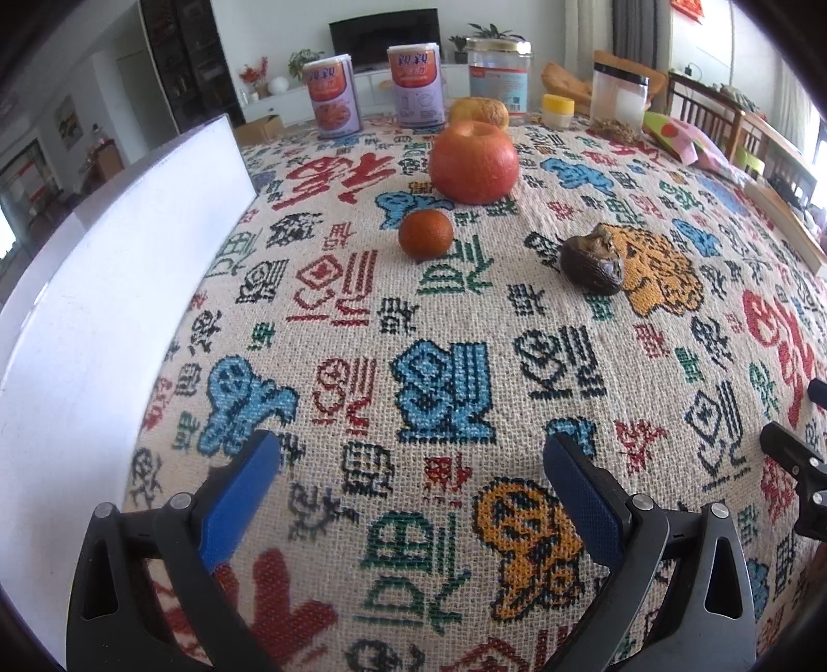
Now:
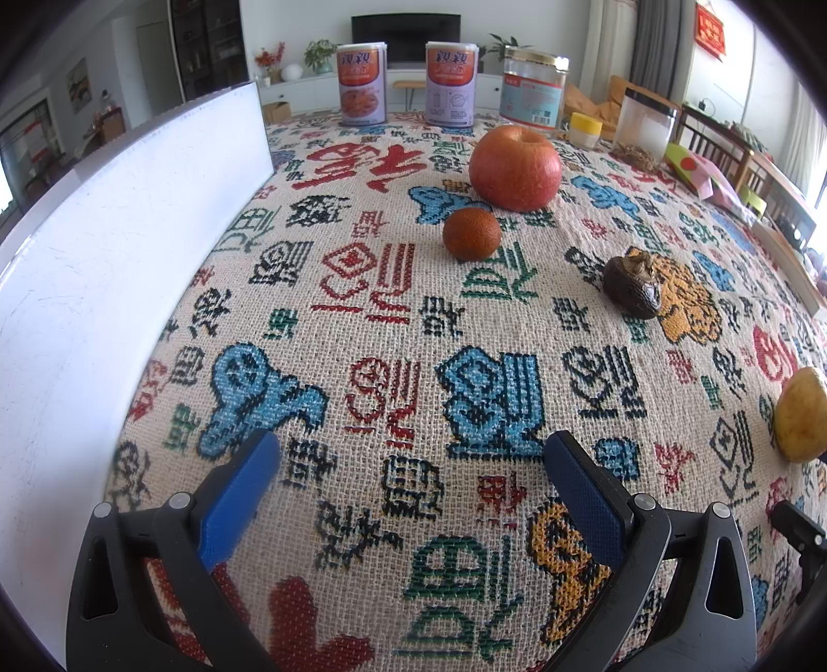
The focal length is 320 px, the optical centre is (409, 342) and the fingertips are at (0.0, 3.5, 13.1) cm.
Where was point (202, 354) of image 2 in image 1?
[200, 369]
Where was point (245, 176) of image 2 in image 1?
[227, 204]
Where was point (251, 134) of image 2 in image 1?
[228, 165]
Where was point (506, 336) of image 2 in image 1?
[457, 327]
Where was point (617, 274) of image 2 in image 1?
[572, 253]
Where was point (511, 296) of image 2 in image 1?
[465, 289]
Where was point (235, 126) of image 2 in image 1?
[213, 160]
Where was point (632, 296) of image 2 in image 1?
[587, 274]
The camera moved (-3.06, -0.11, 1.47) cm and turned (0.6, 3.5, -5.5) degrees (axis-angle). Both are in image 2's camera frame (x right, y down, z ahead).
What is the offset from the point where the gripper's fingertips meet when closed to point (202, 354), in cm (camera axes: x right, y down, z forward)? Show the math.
In image 1: (200, 369)
Lens distortion: too large to triangulate
Depth by eye ≈ 13.8 cm
Right of the camera ≈ -10.5 cm
Down from the camera ≈ 0.6 cm
Offset = (right, down, depth) - fingertips = (-10.5, 0.6, 13.8) - (0.0, 3.5, 13.1) = (-10.5, -2.9, 0.7) cm
Is that point where the fingertips would close? no
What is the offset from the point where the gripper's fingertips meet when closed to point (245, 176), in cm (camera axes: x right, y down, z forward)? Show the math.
In image 1: (227, 204)
Lens distortion: too large to triangulate
Depth by eye ≈ 21.5 cm
Right of the camera ≈ -13.7 cm
Down from the camera ≈ -13.8 cm
Offset = (right, down, depth) - fingertips = (-13.7, -13.8, 21.5) - (0.0, 3.5, 13.1) = (-13.7, -17.3, 8.4) cm
Is that point where the fingertips would close? no
